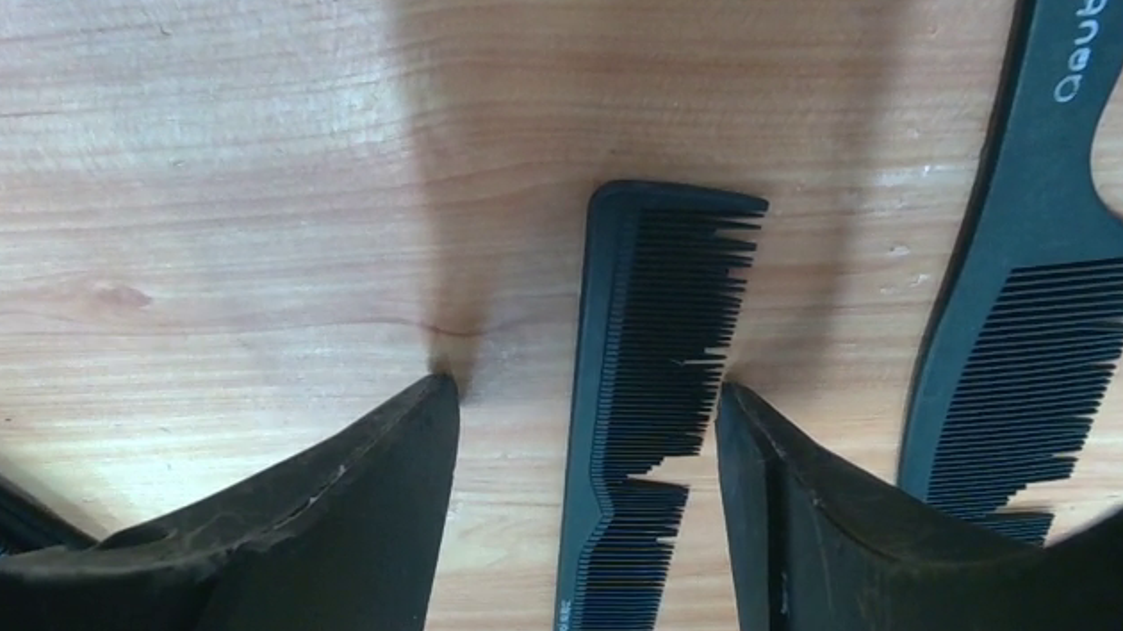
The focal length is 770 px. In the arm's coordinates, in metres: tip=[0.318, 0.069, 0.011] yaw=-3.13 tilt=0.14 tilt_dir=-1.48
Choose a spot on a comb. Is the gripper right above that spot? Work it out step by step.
Comb: at (667, 246)
Where the gripper would land: (583, 392)
Gap right in the image ≈ 0.014 m
Gap up in the image ≈ 0.037 m
Image right, in the arm's axes = (cos(yaw), sin(yaw)) = (cos(-3.13), sin(-3.13)) = (-1.000, -0.012)
Image up, in the arm's axes = (-sin(yaw), cos(yaw)) = (0.012, -1.000)
Move = gap right × image right + gap up × image up = 0.014 × (-1.000, -0.012) + 0.037 × (0.012, -1.000) = (-0.014, -0.037) m
Goal = tip + move = (0.318, 0.069) + (-0.014, -0.037) = (0.304, 0.032) m
Length of the move = √((-0.014)² + (-0.037)²) = 0.040 m
Lined up (within 0.02 m)? 0.040 ≥ 0.02, so no
